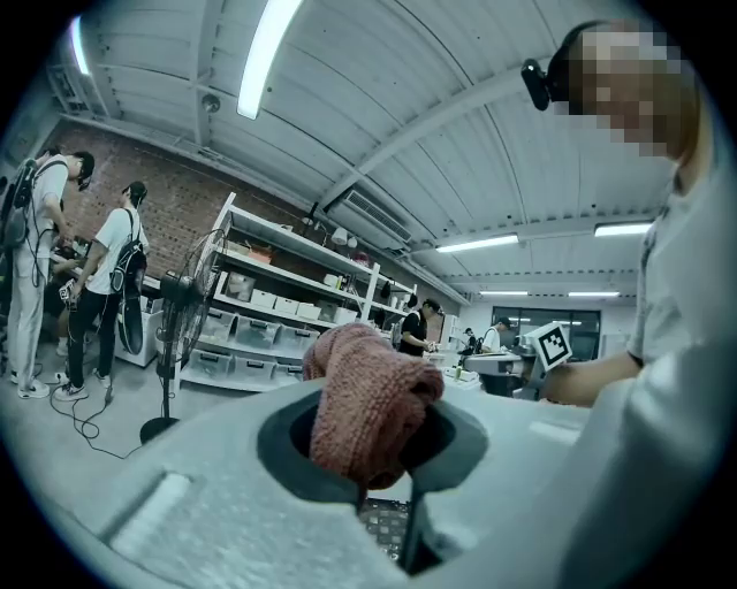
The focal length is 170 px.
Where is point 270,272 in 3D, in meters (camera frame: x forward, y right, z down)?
(1.779, -1.093, -0.203)

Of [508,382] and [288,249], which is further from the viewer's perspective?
[288,249]

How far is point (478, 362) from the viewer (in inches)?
9.91

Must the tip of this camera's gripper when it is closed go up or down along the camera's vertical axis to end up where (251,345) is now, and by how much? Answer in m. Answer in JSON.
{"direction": "down", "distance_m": 0.513}

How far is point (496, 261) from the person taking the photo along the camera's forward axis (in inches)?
127.49

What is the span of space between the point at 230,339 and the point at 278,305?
1.968 feet

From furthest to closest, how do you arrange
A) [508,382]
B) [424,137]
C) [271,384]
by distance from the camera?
[271,384], [424,137], [508,382]

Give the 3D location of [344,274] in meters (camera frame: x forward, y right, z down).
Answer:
(2.927, -0.394, -0.271)

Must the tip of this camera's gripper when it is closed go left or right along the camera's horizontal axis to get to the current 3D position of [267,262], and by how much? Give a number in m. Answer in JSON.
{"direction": "left", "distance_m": 1.070}

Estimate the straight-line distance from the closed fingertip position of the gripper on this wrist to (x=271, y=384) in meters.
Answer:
2.152

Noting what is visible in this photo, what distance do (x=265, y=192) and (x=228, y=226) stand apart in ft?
2.483

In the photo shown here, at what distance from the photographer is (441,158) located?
1.499 metres

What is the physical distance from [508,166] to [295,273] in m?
2.954

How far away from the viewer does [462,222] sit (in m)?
2.425

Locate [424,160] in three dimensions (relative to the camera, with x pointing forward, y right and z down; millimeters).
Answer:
(1591, 619, -1429)

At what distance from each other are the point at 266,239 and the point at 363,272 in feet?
4.719

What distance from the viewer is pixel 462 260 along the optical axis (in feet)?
12.148

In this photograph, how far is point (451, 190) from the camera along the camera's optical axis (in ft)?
6.199

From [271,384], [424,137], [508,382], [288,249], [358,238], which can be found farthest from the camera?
[358,238]

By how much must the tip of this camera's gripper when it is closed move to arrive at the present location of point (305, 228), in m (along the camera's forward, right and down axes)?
(1.818, -0.746, -0.790)

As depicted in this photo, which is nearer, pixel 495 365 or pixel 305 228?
pixel 495 365

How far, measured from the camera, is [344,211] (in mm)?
2388

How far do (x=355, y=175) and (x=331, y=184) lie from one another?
2.233 feet

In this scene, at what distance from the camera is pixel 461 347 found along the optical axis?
211.10 inches

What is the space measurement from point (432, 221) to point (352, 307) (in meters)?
1.975

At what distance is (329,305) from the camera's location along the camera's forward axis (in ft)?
6.935
